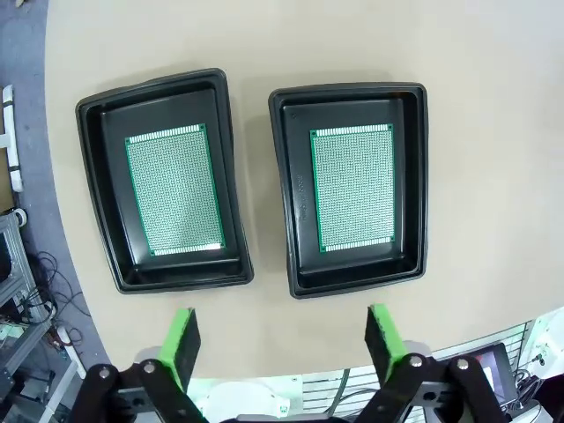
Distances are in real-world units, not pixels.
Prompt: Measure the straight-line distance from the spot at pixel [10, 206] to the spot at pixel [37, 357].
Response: about 104.4cm

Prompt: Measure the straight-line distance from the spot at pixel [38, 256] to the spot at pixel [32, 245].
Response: about 6.5cm

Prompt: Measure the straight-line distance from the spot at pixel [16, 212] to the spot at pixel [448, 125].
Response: about 160.0cm

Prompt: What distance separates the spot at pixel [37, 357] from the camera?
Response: about 142.1cm

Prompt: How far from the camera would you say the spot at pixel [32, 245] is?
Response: about 119.6cm

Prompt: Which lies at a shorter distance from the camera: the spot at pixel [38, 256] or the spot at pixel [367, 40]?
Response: the spot at pixel [367, 40]

